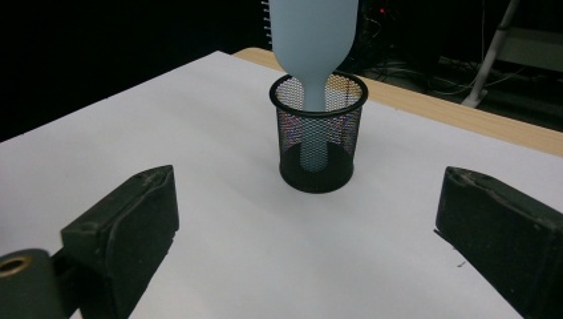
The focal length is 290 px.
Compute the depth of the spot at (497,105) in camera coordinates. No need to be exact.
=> 149 centimetres.
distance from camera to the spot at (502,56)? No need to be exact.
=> 133 centimetres.
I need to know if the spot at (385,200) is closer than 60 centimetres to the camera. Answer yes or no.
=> Yes.
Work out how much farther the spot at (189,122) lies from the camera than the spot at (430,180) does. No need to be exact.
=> 11 centimetres.
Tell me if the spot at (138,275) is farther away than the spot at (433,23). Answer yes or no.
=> No.
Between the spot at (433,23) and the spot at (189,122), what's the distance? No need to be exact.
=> 148 centimetres.
